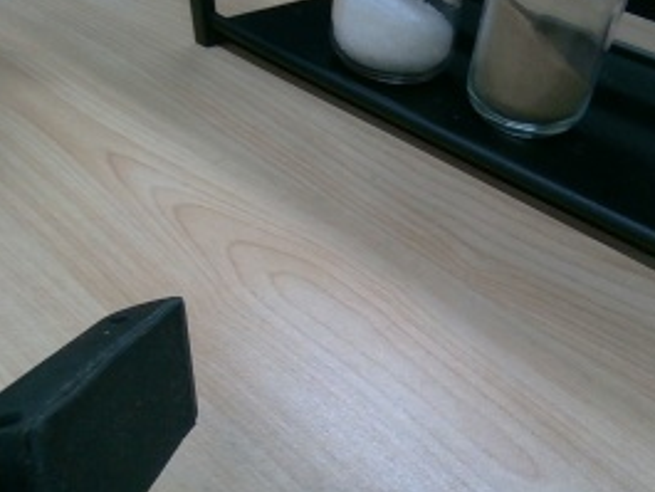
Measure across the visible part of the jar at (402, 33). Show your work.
Actual span ≈ 6.1 cm
Edges: (332, 33), (453, 33)
Apparent span = 453 - 332 = 121 px
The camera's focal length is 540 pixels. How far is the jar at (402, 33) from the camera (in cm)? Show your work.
Depth = focal length · actual span / apparent span = 540 · 6.1 / 121 = 27.2 cm
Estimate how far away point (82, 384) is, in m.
0.06
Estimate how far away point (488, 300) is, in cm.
18.7
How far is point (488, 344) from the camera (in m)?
0.17
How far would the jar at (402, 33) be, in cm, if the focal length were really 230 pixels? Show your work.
Depth = focal length · actual span / apparent span = 230 · 6.1 / 121 = 11.6 cm
